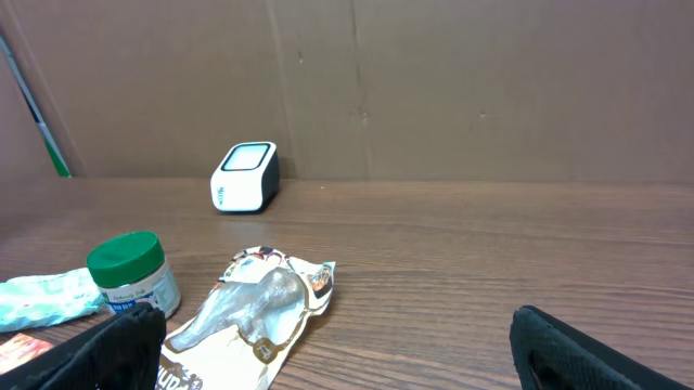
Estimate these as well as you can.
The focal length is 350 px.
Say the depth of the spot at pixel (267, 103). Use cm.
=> 64.8cm
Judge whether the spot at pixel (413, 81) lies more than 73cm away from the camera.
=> Nope
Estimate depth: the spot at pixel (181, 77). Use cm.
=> 68.2cm
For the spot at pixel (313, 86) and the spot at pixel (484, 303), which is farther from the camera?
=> The spot at pixel (313, 86)
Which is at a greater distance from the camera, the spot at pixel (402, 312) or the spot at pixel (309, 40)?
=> The spot at pixel (309, 40)
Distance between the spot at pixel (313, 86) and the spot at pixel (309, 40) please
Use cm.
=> 7.3cm
